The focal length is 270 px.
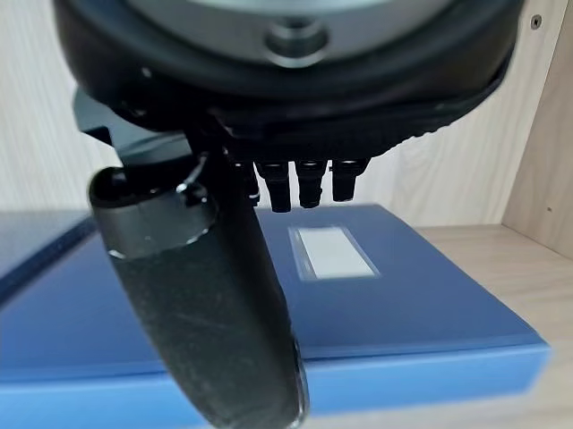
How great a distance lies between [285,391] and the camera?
0.239 feet

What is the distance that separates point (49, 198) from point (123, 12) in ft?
1.096

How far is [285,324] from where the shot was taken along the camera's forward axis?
0.238 ft

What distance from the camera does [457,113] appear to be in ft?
0.194

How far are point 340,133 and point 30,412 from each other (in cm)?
16.8

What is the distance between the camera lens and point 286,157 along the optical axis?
7.3 centimetres

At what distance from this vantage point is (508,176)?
35.8 cm

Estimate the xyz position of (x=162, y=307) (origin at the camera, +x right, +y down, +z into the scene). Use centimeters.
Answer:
(-2.5, 1.7, 5.5)

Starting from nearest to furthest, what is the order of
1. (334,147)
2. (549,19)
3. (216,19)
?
(216,19)
(334,147)
(549,19)

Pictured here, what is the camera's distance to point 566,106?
11.62 inches

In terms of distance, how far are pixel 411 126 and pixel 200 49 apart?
0.156ft

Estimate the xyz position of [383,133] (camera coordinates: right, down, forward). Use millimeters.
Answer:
(24, -22, 66)

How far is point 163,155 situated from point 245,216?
21mm

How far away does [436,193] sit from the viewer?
361 millimetres

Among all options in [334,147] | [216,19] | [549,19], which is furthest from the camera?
[549,19]

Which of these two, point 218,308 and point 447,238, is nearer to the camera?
point 218,308

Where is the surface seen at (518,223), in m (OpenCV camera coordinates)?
(0.302, 0.001, 0.349)

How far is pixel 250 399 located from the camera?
68 millimetres

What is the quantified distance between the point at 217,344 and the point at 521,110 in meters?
0.438

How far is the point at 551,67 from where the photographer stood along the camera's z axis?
1.016ft

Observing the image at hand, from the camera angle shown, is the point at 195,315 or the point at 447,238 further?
the point at 447,238

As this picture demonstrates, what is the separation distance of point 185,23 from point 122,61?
0.012m
